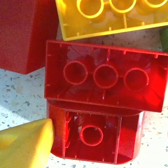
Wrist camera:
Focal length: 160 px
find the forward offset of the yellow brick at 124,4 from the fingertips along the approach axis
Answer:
2.8 cm
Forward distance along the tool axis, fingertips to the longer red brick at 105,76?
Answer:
0.9 cm
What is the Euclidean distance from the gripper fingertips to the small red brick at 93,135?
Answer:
1.1 cm
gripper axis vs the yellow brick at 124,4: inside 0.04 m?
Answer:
No
